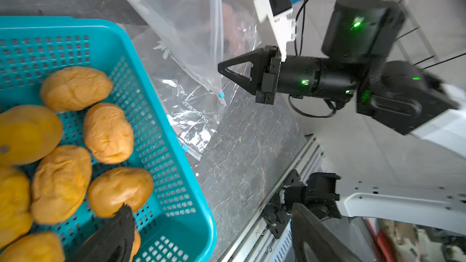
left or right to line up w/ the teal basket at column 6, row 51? In the photo, the teal basket at column 6, row 51 is found to the left of the gripper.
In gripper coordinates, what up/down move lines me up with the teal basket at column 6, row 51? For the arm to point straight at the teal basket at column 6, row 51, its up/down shift in the tool frame is 4.9 centimeters up.
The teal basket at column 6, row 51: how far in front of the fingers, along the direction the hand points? The teal basket at column 6, row 51 lies ahead of the gripper tips, along the gripper axis, by 17.4 centimeters.
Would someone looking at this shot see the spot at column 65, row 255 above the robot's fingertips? No.
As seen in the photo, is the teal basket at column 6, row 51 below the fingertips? No.
